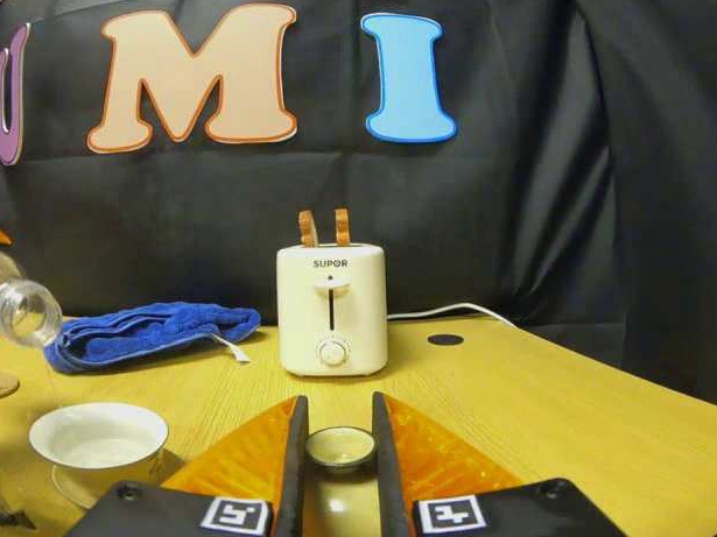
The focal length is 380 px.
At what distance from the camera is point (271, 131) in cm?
58.6

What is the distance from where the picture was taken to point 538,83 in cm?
63.6

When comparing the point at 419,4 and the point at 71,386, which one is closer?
the point at 71,386

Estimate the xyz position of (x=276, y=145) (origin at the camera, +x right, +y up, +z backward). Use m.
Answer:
(-0.140, 0.239, -0.598)

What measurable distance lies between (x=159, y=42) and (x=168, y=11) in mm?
92

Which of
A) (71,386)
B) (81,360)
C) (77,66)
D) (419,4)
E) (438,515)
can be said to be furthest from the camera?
(419,4)

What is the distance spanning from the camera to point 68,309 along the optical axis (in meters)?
0.586

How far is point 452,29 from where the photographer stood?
24.25 inches

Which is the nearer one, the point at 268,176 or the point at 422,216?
the point at 268,176

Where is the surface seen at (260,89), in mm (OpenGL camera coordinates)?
(-169, 353, -566)

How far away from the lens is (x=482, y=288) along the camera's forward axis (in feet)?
2.309

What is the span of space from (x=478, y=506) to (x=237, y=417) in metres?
0.311

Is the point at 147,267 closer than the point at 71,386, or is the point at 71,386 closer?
the point at 71,386

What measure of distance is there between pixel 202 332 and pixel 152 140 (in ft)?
1.265

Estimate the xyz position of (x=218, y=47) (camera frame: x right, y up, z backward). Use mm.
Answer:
(-252, 451, -532)

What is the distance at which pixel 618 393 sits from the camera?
12.41 inches

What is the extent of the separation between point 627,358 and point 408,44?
2.955 feet

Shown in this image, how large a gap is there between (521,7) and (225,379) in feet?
3.380

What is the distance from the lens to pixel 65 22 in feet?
1.426

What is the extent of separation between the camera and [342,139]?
0.616m

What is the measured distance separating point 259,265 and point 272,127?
0.274m

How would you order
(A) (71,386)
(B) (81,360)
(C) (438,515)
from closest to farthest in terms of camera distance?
(C) (438,515) → (A) (71,386) → (B) (81,360)

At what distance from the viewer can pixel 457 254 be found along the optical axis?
68.3 cm
